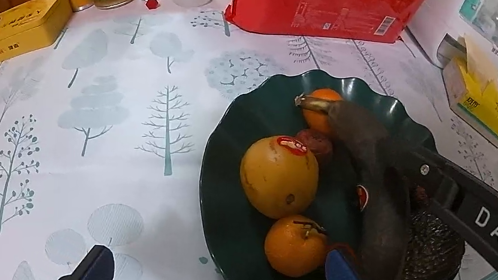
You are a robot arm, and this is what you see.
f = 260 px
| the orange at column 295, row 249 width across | 3.8 cm |
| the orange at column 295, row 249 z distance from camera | 14.6 cm |
